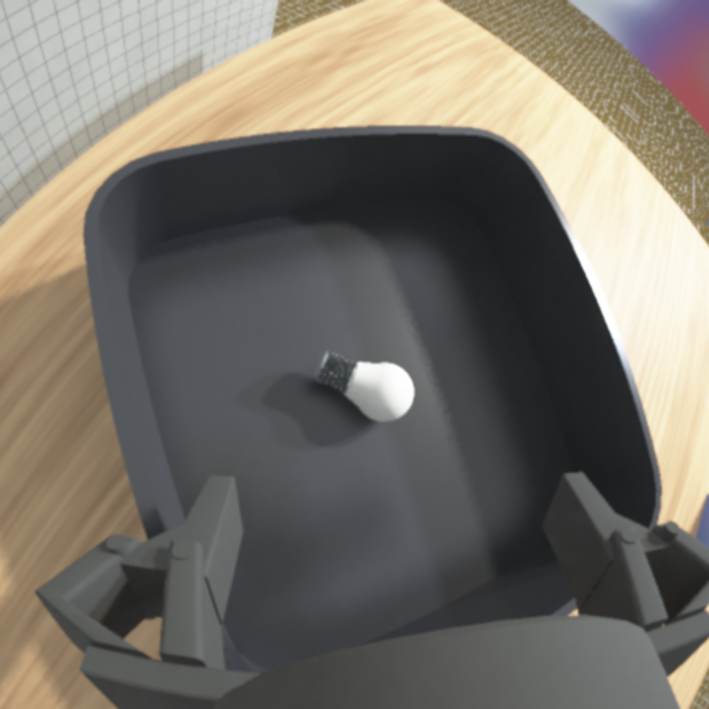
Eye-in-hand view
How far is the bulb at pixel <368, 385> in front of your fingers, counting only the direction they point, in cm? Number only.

6.8

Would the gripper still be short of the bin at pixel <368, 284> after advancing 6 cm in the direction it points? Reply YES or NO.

YES.

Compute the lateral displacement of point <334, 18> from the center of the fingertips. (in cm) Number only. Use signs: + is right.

-1.9

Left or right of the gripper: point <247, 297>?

left

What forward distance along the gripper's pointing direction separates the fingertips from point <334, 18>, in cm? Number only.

28.3

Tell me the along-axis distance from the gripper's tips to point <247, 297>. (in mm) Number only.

101

